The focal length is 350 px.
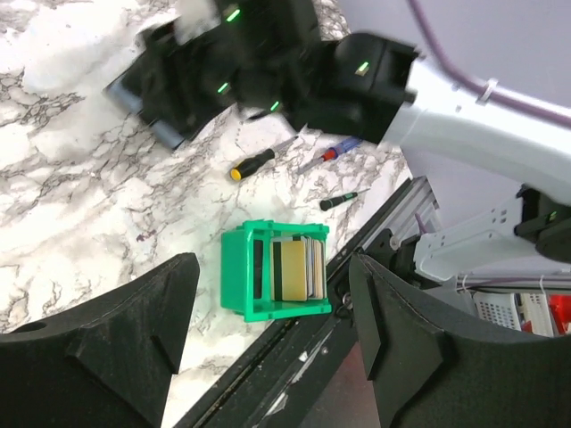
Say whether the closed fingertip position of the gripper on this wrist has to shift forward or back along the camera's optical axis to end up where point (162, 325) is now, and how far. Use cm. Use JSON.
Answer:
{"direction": "back", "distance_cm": 4.0}

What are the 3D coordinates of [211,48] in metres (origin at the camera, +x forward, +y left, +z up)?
(0.326, 0.073, 0.159)

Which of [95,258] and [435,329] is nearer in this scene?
[435,329]

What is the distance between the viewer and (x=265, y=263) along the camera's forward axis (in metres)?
0.520

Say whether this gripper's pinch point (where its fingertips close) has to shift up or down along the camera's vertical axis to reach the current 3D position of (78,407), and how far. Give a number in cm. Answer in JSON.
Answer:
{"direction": "down", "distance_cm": 1.9}

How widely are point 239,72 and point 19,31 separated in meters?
0.252

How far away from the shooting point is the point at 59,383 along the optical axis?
61mm

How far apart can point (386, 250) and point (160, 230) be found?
0.450 metres

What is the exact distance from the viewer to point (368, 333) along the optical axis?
0.400 ft

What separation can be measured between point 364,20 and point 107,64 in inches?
20.81

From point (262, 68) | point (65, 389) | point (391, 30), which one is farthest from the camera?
point (391, 30)

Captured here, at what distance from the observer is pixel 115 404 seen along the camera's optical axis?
80mm

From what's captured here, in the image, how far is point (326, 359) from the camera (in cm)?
57.7

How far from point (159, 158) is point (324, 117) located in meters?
0.250

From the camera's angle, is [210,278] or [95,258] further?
[210,278]

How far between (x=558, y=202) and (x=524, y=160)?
90 millimetres

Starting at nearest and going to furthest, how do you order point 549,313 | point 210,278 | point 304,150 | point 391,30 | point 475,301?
point 210,278 < point 304,150 < point 391,30 < point 475,301 < point 549,313

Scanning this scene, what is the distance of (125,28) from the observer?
0.430 meters

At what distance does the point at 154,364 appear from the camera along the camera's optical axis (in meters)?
0.103

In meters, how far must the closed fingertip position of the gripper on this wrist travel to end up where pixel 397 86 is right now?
0.184

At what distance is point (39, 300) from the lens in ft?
1.131

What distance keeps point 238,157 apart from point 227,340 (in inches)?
10.17

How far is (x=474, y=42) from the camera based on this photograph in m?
0.627

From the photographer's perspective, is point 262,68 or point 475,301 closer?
point 262,68

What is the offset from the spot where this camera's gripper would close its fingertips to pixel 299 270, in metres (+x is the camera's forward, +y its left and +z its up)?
(0.360, -0.022, -0.057)

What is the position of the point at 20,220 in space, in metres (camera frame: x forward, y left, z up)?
(0.342, 0.266, -0.002)

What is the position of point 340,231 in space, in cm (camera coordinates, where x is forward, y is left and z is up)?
(63.8, -9.4, -2.4)
